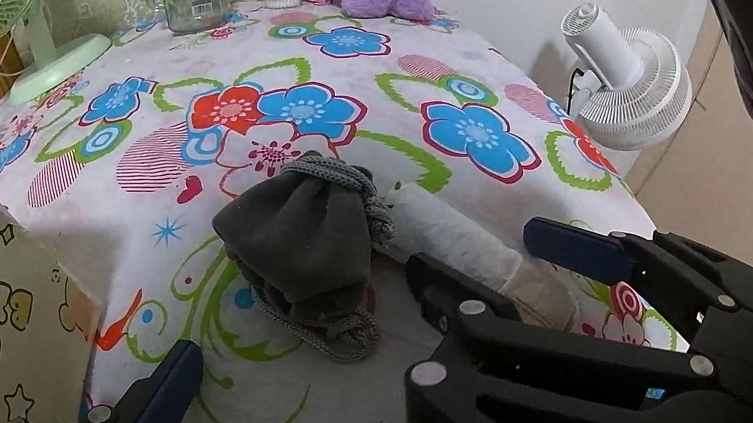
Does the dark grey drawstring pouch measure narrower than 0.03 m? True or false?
false
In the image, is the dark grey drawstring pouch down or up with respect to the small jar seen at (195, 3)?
down
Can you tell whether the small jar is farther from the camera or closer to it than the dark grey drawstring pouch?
farther
